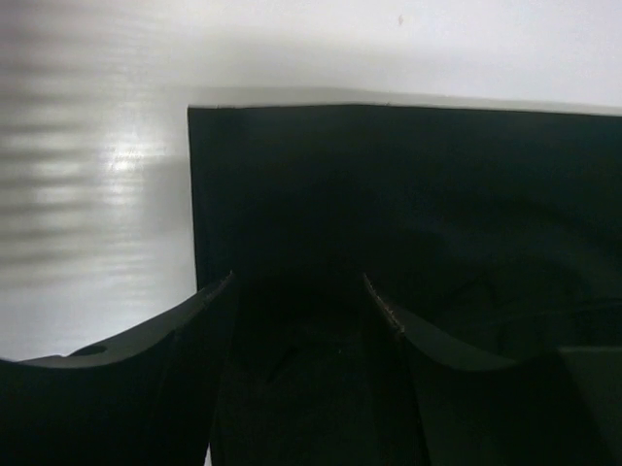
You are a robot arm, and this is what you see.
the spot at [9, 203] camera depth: 15.0 cm.
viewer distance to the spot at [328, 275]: 19.5 cm.
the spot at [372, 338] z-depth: 11.0 cm.
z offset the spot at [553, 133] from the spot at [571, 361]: 18.3 cm.
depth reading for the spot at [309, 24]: 16.5 cm.
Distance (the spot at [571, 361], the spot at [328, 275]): 16.3 cm.
